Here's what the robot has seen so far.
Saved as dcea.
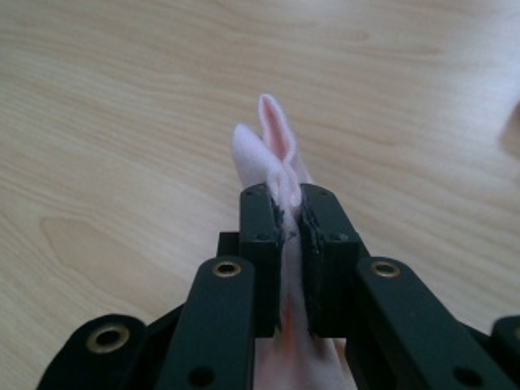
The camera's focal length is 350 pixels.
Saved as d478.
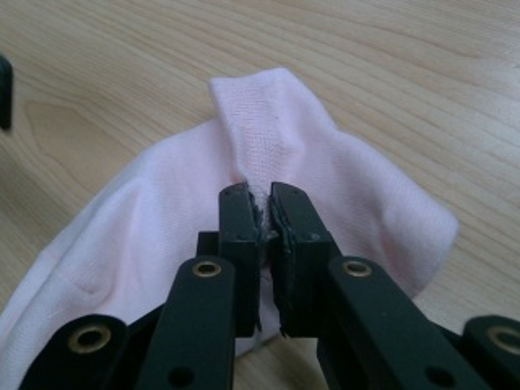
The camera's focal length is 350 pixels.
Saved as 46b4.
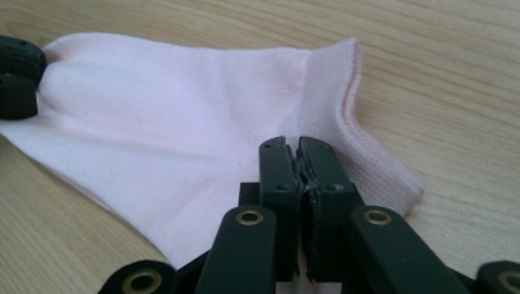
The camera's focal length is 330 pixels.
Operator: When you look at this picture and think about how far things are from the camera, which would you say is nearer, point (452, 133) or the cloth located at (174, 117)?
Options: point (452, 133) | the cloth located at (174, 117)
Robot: point (452, 133)
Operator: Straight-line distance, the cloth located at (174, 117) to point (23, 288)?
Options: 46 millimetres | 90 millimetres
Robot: 90 millimetres
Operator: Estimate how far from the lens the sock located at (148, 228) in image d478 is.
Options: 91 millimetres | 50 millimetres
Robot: 91 millimetres
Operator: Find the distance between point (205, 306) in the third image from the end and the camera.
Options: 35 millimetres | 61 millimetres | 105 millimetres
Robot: 61 millimetres
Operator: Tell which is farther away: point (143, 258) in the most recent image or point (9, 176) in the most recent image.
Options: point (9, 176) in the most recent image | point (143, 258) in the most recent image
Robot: point (9, 176) in the most recent image
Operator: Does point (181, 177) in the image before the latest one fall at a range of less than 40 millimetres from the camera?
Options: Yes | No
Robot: No
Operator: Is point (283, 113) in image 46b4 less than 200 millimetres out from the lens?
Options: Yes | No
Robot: Yes
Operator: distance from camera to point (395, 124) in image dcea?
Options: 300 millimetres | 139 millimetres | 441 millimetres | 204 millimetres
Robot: 204 millimetres
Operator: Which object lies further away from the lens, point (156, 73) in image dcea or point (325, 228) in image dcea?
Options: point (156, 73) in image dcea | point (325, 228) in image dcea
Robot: point (156, 73) in image dcea
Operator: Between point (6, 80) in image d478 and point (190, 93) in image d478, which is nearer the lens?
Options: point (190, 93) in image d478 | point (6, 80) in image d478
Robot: point (6, 80) in image d478
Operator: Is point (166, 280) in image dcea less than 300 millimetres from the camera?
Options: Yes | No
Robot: Yes
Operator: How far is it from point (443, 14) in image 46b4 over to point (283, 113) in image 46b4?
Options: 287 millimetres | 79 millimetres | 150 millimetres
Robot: 79 millimetres
